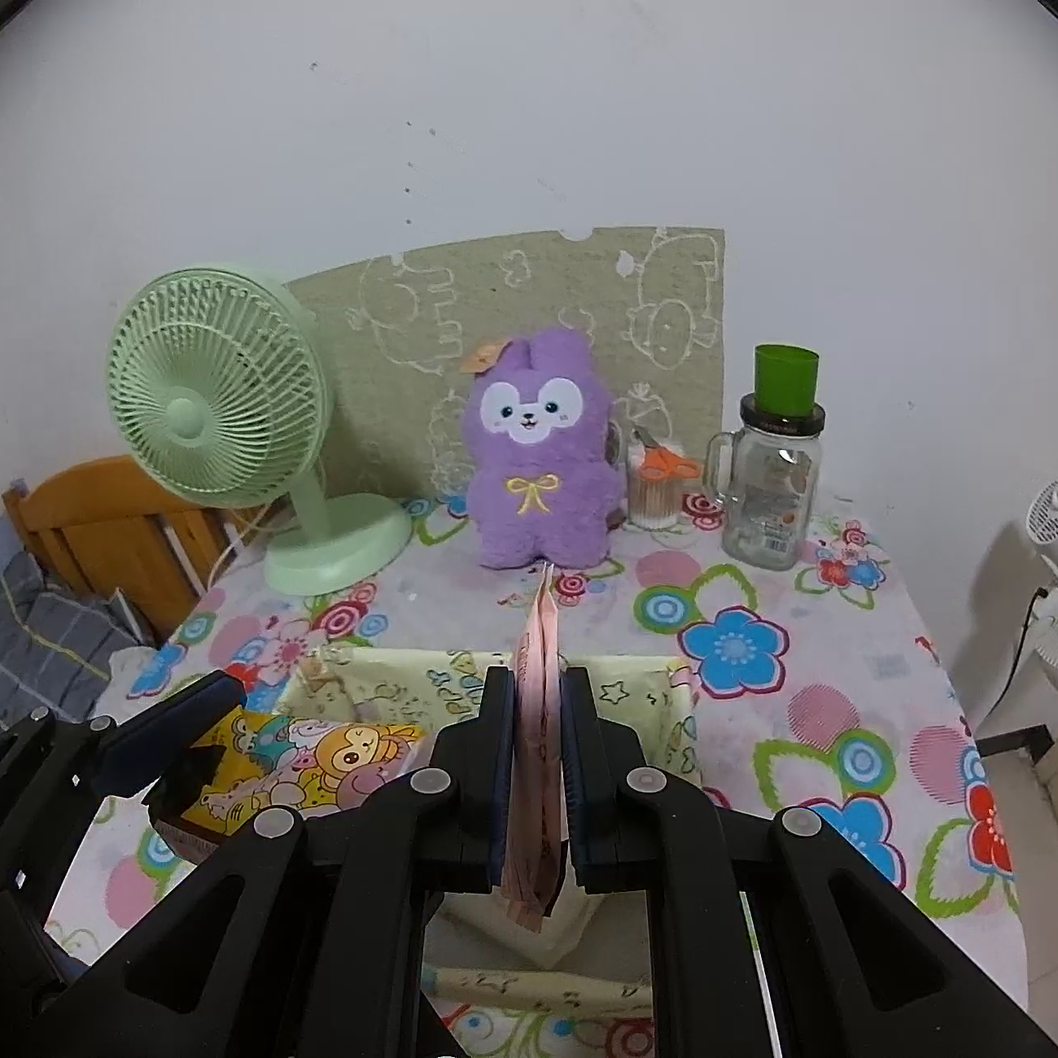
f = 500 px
A gripper closing on the purple plush needs an opening of about 118 millimetres.
The vector from the purple plush at x=545, y=490 to the pink packet at x=531, y=861 has a length of 343 millimetres.
The distance from the camera to the pink packet comes out to 102 millimetres.
From the viewpoint of this photo, the green desk fan is 299 millimetres away.
The purple plush appears at a camera distance of 420 millimetres.
